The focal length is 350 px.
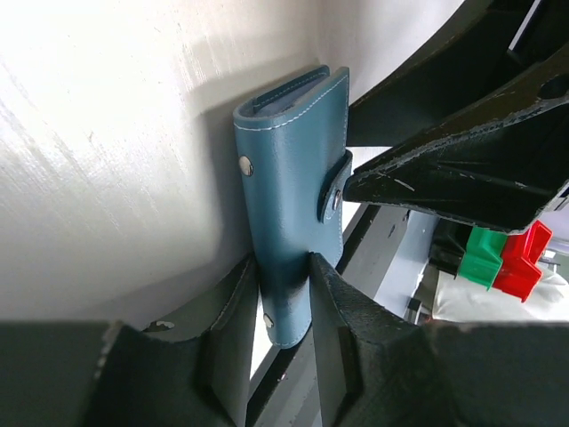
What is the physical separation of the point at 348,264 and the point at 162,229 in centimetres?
18.9

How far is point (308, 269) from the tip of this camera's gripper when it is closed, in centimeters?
1.5

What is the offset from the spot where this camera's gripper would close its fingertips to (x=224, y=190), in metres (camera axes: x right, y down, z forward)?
(-0.019, -0.028, -0.025)

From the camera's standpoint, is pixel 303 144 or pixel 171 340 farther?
pixel 303 144

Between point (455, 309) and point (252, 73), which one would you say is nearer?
point (252, 73)

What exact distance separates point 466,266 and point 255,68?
79.4 cm

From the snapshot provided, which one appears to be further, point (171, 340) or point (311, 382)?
point (311, 382)

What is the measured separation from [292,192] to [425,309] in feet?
2.622

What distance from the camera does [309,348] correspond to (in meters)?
0.251

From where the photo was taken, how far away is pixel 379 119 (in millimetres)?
172

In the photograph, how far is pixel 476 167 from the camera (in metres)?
0.138

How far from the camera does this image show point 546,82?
0.377 ft

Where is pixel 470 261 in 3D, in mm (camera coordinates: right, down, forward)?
(411, 89, 764)

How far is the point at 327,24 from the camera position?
154mm

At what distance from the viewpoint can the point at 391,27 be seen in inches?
8.88

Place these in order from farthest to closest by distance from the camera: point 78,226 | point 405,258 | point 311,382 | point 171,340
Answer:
point 405,258, point 311,382, point 78,226, point 171,340

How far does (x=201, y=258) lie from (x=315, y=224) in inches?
1.83

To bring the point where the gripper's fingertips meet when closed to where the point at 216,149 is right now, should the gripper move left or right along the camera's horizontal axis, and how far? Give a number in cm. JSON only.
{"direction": "left", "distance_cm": 2.0}

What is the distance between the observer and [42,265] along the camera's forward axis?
7.7 centimetres

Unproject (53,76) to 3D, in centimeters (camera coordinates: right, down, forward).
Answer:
(-4.5, -2.9, 6.9)

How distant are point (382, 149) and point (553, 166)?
0.413 feet

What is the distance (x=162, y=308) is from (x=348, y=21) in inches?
6.10

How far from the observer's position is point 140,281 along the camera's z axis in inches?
4.07

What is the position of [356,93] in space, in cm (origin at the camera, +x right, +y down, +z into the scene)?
(4.2, -7.4, 20.5)

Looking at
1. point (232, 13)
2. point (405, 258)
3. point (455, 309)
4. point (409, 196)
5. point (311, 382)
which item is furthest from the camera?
point (455, 309)

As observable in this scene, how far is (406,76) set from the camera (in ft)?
0.517

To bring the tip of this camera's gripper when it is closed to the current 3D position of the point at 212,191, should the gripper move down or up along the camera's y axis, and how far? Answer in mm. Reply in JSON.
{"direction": "up", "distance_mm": 27}
